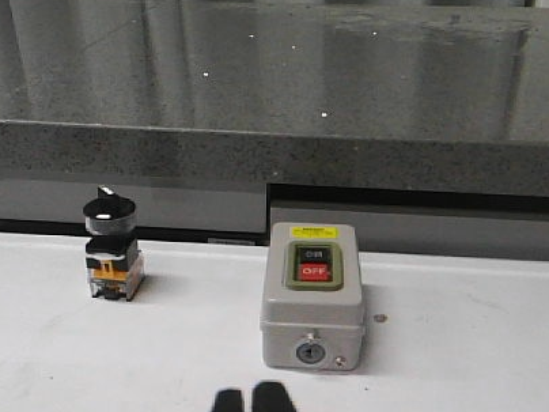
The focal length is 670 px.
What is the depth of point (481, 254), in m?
0.520
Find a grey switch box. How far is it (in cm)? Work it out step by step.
Position in the image: (313, 291)
Endpoints: (264, 297), (362, 297)
Size in the image = 362 − 264 = 98 px
Physical size ≈ 5.5 cm
Distance from the camera = focal length × physical size ÷ size in the image = 670 × 5.5 ÷ 98 = 37.6 cm
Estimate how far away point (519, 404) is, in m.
0.371
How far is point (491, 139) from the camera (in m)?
0.466
